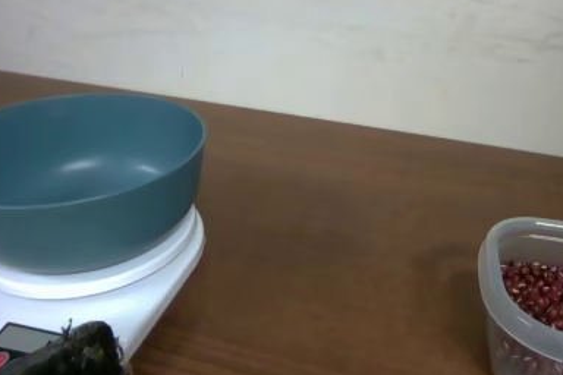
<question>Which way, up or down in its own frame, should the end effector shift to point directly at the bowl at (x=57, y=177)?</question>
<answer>down</answer>
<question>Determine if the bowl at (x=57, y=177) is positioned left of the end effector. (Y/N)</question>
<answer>Y</answer>
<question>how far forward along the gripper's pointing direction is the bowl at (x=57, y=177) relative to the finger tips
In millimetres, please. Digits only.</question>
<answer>263</answer>
